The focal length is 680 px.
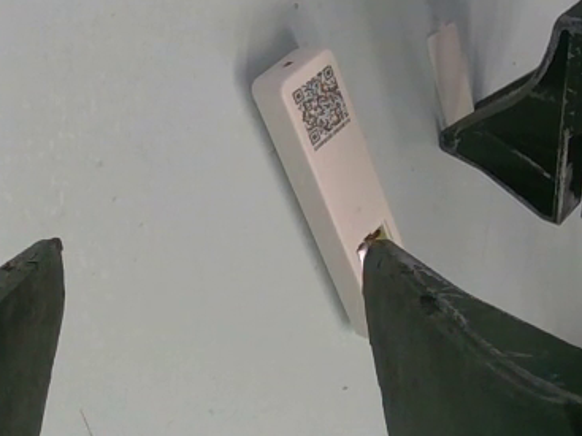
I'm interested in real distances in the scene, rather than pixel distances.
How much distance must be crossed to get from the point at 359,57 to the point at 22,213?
0.174 metres

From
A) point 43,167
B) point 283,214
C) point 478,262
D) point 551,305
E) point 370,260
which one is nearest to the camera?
point 370,260

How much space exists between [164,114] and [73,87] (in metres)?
0.039

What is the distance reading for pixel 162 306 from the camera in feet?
0.924

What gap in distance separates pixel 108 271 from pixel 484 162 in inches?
7.87

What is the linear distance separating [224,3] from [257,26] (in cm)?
1.9

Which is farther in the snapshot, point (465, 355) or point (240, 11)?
point (240, 11)

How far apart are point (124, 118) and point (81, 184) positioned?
30 mm

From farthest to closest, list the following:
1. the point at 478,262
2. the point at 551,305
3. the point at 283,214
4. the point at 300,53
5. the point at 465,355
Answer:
the point at 551,305 → the point at 478,262 → the point at 283,214 → the point at 300,53 → the point at 465,355

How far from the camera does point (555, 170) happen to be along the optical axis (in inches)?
12.48

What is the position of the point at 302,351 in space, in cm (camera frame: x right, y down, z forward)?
(0.4, 6.4, 34.0)

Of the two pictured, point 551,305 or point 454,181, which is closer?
point 454,181

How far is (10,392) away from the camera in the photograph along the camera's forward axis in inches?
4.22

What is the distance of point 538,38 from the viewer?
1.382ft

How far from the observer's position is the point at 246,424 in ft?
1.068

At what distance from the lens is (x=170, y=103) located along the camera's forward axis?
0.265 metres

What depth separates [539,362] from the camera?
0.280 feet

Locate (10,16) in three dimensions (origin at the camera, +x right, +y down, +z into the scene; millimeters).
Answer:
(-95, -68, 218)

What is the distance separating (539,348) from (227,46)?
0.697 ft

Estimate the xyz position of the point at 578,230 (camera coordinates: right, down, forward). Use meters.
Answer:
(0.197, 0.008, 0.495)

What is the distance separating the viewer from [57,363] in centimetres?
25.6

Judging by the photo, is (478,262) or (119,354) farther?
(478,262)

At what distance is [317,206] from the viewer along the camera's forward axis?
0.306 meters
